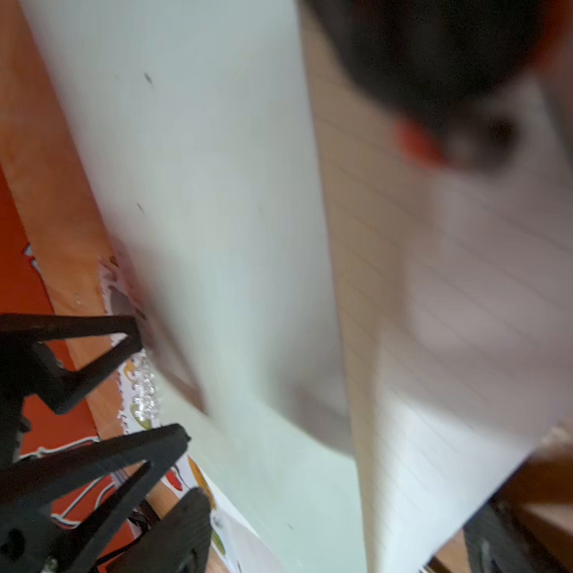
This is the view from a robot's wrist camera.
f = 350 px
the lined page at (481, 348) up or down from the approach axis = up
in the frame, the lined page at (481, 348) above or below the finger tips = above
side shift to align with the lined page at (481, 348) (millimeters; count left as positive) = -33
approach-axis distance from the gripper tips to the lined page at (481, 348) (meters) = 0.007
